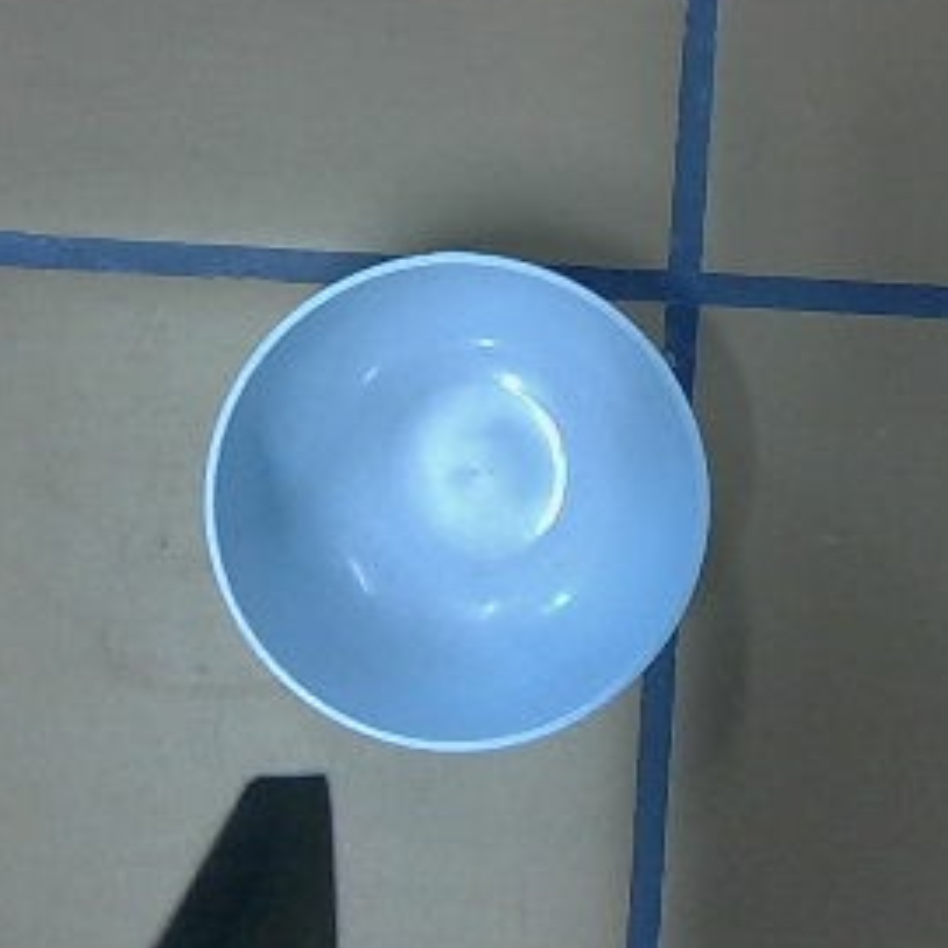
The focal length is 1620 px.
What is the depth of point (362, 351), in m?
0.469
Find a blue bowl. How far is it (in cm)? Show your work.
Position in the image: (460, 484)
Edges: (208, 501), (708, 501)
Size in the image = 708 - 208 = 500 px
Actual size ≈ 13.8 cm
Distance = focal length · actual size / size in the image = 1620 · 13.8 / 500 = 44.7 cm
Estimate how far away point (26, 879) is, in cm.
50.3
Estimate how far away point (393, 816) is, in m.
0.503
